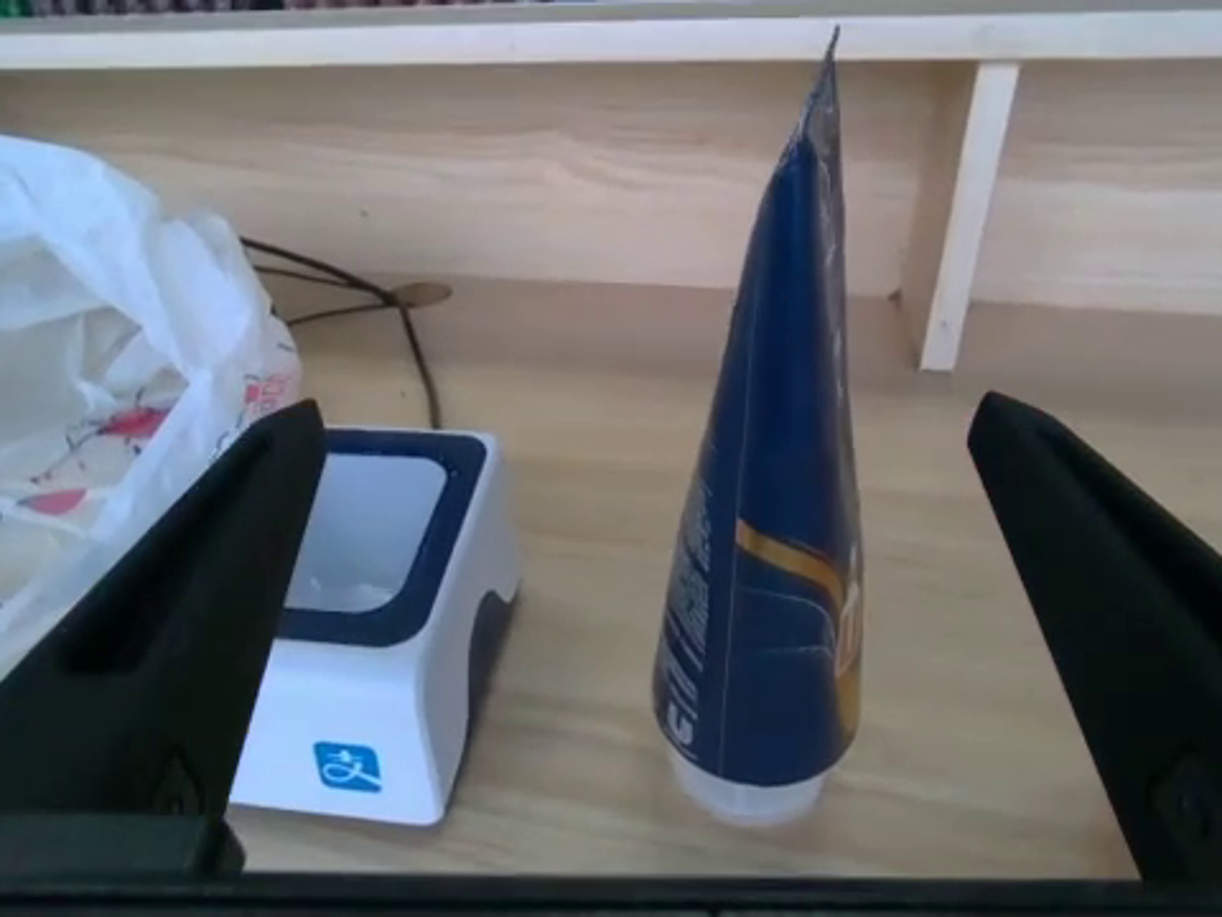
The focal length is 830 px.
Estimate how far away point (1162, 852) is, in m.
0.082
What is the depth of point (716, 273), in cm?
55.6
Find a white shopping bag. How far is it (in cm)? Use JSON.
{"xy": [39, 352], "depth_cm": 48.5}
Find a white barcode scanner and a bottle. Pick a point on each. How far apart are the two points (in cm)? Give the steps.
White barcode scanner: at (406, 576), depth ≈ 24.5 cm
Bottle: at (757, 671), depth ≈ 18.5 cm
Offset in the image plane ≈ 9.2 cm
Depth offset = 24.5 − 18.5 = 6.0 cm
Distance = √(offset in the image plane² + depth offset²) = √(9.2² + 6.0²) = 11.0 cm
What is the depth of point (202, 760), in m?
0.081
